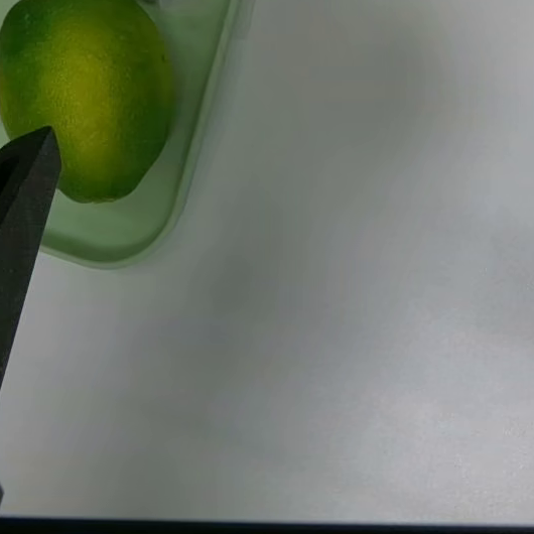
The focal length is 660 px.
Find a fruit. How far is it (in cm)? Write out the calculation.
Position in the image: (81, 56)
Opposite edges: (13, 7), (156, 156)
Apparent span = sqrt((156 - 13)**2 + (156 - 7)**2) = 207 px
Real span ~ 7.4 cm
Distance from the camera = focal length * real span / apparent span = 660 * 7.4 / 207 = 23.6 cm
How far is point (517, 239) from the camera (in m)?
0.254
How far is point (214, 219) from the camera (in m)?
0.278
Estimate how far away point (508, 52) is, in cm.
25.7
